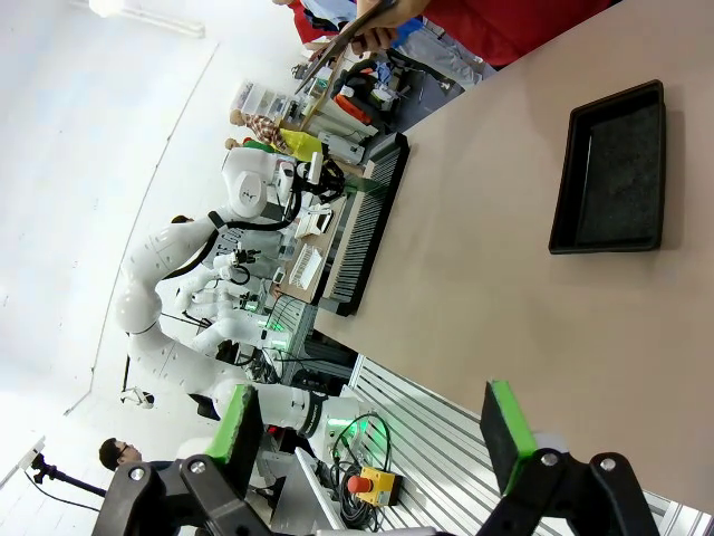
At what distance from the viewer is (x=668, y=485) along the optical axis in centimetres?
21.0

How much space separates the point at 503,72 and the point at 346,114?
4.102 meters

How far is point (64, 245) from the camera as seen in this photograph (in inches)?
169.61

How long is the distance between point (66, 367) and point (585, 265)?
608.8 cm

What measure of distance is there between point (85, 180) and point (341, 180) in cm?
495.1

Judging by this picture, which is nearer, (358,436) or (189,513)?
(189,513)

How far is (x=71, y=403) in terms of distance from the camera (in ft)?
12.977

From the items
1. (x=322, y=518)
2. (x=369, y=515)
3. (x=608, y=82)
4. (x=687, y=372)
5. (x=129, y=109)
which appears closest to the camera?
(x=687, y=372)

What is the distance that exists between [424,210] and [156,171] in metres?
4.980

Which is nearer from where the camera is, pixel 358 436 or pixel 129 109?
pixel 358 436

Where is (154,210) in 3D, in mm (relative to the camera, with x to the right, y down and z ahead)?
(-2699, -876, 4804)

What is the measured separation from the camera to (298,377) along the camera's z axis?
2249mm

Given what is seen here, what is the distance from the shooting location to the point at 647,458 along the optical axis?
23.8 centimetres

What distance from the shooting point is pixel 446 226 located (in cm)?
69.1

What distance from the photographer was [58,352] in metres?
4.408

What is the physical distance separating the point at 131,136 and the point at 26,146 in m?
1.584

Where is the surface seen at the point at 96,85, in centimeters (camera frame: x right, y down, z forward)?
(-349.3, -254.7, 411.8)

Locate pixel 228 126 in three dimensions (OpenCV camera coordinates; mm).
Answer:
(-1776, -2038, 5019)

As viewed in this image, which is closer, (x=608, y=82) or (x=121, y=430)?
(x=608, y=82)

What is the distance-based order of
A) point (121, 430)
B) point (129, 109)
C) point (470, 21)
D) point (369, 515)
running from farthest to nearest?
point (129, 109) → point (121, 430) → point (369, 515) → point (470, 21)

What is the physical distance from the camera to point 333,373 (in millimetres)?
2205

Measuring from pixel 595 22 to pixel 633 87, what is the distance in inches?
8.20

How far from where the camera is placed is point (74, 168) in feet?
13.807
